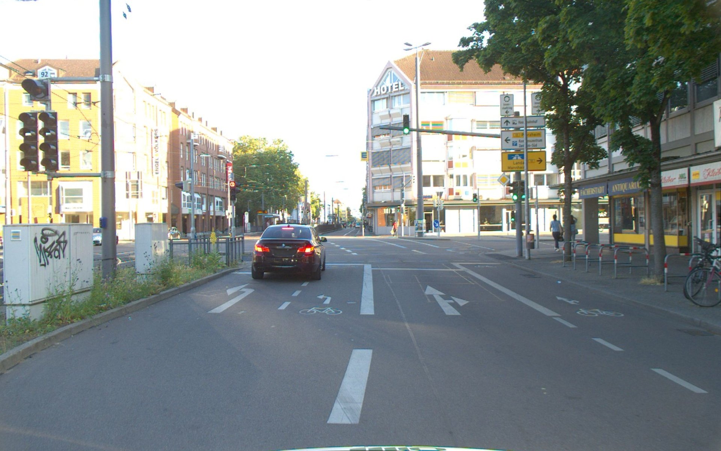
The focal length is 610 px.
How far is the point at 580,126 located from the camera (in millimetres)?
21808

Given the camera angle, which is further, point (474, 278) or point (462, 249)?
point (462, 249)

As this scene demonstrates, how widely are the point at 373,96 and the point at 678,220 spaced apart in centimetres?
5454

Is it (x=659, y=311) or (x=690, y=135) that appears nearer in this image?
(x=659, y=311)

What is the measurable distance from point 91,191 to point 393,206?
34.3 metres

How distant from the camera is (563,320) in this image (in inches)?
402

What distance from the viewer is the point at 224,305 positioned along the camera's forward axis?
1171 cm

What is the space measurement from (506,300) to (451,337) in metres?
4.56

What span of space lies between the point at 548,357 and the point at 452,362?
1.27 metres

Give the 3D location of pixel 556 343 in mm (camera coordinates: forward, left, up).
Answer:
(8311, -2607, -1585)

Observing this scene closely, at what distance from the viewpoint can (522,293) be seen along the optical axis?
14.1 m

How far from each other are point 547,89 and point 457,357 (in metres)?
16.7

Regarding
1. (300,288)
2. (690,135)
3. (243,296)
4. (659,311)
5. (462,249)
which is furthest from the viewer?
(462,249)

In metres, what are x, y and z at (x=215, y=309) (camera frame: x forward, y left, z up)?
(11.15, 2.78, -1.54)

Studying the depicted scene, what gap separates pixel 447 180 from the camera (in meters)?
70.4

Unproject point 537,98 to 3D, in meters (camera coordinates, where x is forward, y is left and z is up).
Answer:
(26.70, -7.56, 5.18)

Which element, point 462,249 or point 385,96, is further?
point 385,96

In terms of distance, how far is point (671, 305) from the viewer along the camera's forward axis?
1152 cm

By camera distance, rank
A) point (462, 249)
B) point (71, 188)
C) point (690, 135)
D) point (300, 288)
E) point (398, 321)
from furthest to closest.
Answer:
point (71, 188)
point (462, 249)
point (690, 135)
point (300, 288)
point (398, 321)

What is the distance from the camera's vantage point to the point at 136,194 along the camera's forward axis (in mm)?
68185

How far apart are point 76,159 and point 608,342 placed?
229 feet

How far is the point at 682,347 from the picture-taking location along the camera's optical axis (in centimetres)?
809

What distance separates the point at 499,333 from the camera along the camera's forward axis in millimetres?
8994
